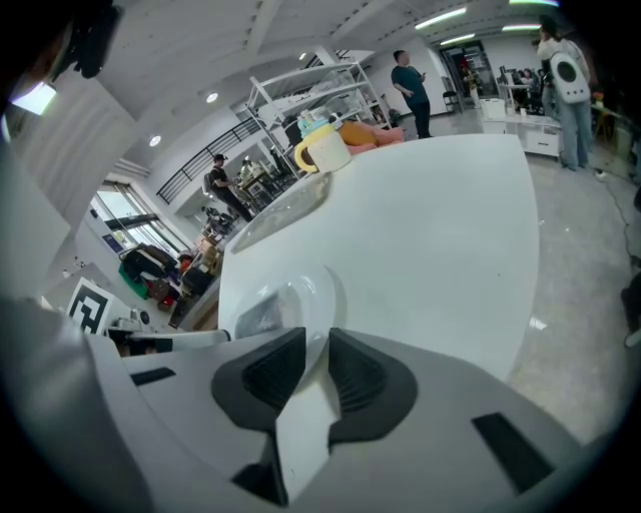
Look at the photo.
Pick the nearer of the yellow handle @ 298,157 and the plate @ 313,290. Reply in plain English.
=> Checking the yellow handle @ 298,157 against the plate @ 313,290, the one with less depth is the plate.
